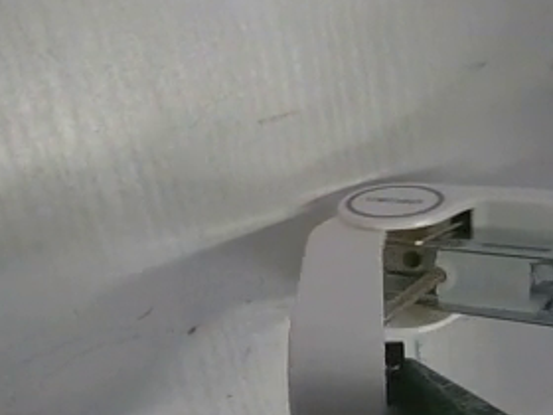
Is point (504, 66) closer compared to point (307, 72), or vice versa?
point (307, 72)

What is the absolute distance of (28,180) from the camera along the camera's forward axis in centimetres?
14.9

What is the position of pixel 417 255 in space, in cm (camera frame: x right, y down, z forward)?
(3.1, 1.1, 17.5)

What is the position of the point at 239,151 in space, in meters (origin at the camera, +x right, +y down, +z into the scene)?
(-0.008, -0.012, 0.172)

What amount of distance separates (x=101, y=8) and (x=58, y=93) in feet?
0.062

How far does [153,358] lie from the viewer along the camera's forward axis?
16.7cm

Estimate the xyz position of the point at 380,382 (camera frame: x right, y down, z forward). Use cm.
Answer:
(1.8, 3.1, 13.8)

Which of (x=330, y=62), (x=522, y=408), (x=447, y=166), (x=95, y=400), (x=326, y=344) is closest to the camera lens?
(x=326, y=344)

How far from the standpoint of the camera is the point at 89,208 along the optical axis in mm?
155

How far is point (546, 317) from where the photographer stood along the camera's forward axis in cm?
16.8

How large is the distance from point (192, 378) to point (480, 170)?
0.093 m

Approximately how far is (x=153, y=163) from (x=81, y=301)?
0.106 ft

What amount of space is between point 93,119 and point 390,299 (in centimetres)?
7.4

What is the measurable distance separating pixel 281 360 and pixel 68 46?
8.6 centimetres

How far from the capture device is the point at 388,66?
190 millimetres

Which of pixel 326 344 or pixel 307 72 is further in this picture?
pixel 307 72

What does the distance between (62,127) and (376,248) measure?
0.222 ft

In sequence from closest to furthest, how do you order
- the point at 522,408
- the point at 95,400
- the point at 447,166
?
the point at 95,400, the point at 447,166, the point at 522,408

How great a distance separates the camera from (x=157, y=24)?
159 mm

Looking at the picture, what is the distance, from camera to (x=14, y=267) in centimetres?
14.9

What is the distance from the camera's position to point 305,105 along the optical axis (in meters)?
0.179

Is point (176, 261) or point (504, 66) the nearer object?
point (176, 261)

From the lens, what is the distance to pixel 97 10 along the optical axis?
152 millimetres
